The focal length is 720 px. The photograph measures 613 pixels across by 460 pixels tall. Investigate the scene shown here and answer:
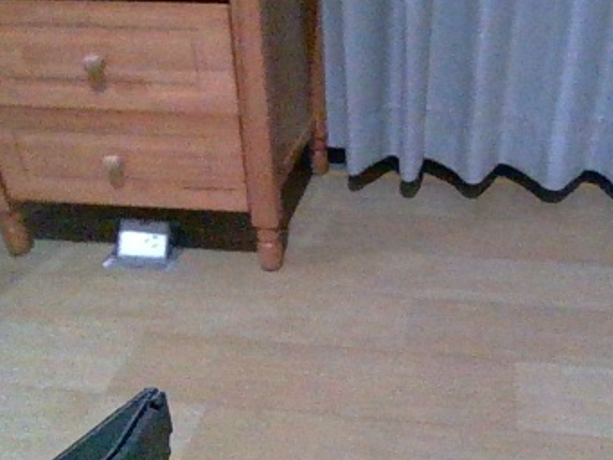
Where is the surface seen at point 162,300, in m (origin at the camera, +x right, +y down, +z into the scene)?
(-0.207, 0.105, 1.077)

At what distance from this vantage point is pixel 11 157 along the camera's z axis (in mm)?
1074

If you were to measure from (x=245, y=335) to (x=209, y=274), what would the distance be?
6.54 inches

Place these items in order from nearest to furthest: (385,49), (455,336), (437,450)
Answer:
(437,450) → (455,336) → (385,49)

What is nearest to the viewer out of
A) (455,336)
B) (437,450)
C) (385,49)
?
(437,450)

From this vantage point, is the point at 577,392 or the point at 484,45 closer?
the point at 577,392

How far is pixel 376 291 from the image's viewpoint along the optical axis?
3.495 feet

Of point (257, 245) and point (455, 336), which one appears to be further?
point (257, 245)

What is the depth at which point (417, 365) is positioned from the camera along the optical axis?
0.92 m

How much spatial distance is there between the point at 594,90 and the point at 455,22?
0.26 meters

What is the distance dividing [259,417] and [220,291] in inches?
10.79

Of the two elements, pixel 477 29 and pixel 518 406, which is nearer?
pixel 518 406

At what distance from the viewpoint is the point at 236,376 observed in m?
0.93

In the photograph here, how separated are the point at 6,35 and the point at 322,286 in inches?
21.28

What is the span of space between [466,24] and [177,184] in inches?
20.21

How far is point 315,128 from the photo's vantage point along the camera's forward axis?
4.241ft

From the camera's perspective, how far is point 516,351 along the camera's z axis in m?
0.93

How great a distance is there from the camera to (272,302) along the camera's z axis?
105.8 cm

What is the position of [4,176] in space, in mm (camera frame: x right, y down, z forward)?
(-431, -75, 1094)

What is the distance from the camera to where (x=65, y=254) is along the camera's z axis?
1.21m

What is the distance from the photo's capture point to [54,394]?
919 mm

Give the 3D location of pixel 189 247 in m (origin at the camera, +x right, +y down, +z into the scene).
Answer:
(-0.187, 0.029, 1.202)

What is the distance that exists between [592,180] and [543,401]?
636 mm
